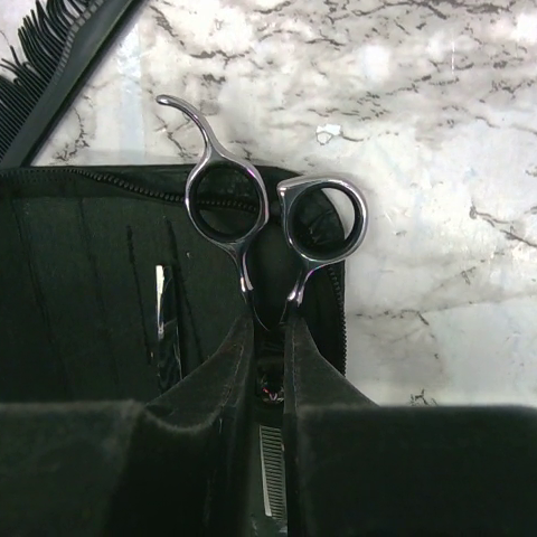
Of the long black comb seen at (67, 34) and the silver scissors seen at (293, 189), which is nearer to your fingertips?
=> the silver scissors
